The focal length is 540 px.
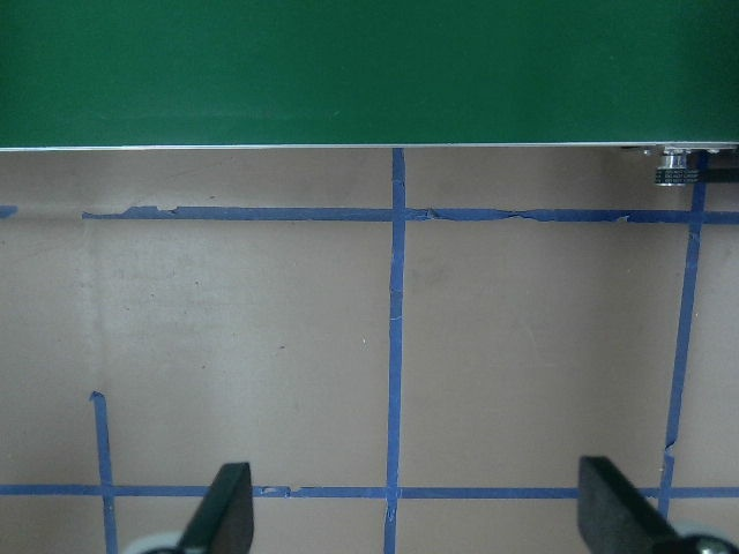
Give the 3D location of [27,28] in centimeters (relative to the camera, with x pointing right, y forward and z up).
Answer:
(-21.6, 33.4, 15.6)

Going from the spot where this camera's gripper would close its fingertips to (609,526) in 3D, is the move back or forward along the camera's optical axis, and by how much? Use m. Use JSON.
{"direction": "back", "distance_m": 0.034}

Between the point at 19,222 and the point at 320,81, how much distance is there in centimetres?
27.2

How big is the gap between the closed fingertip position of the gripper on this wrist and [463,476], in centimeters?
32.8

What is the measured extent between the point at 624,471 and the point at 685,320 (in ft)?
0.458

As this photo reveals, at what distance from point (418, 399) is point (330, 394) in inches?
2.89

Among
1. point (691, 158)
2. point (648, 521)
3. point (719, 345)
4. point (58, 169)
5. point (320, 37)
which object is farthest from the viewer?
point (719, 345)

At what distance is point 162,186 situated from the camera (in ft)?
1.374

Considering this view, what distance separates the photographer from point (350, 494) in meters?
0.463

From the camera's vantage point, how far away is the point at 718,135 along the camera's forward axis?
0.344 m

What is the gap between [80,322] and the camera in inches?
17.17

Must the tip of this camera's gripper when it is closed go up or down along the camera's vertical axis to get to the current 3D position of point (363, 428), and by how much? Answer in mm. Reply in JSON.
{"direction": "down", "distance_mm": 70}

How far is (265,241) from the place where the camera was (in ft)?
1.401

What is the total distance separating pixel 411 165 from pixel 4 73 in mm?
279

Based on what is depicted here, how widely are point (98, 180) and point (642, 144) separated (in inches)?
15.51

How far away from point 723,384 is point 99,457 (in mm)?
531

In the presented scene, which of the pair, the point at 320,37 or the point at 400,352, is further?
the point at 400,352

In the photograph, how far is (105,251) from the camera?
1.400 feet

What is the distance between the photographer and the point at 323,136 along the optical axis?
13.54 inches

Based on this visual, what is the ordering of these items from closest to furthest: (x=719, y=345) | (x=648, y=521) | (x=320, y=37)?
(x=648, y=521), (x=320, y=37), (x=719, y=345)

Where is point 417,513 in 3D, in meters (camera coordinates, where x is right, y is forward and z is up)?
(0.039, 0.466, -0.205)

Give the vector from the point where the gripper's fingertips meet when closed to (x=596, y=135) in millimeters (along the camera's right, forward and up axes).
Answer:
(132, 184, 149)

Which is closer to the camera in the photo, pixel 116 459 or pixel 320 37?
pixel 320 37

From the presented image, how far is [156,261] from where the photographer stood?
0.429 m

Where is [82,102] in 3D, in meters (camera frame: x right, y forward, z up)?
(-0.184, 0.341, 0.112)

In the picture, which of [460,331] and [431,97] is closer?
[431,97]

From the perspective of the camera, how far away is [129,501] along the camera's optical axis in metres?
0.462
